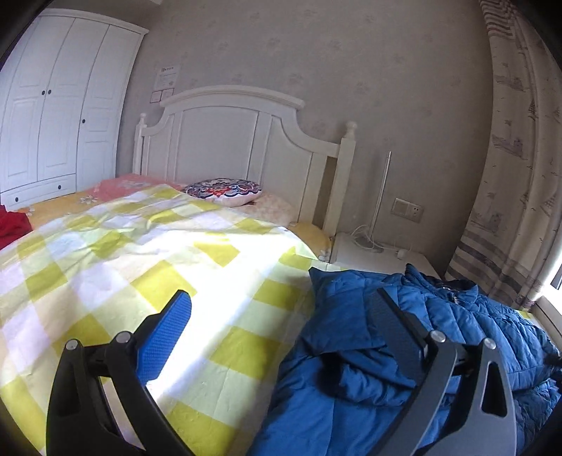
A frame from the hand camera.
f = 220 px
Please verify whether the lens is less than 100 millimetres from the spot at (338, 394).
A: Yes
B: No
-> B: No
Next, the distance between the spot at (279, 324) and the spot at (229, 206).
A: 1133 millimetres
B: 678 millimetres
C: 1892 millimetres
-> B: 678 millimetres
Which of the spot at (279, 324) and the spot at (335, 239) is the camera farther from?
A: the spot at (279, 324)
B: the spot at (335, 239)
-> B: the spot at (335, 239)
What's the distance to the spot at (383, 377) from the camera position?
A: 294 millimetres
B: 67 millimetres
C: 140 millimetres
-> C: 140 millimetres
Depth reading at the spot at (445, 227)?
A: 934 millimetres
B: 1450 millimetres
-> A: 934 millimetres
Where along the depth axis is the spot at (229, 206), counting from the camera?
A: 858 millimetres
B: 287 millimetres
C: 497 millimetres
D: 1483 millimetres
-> A: 858 millimetres
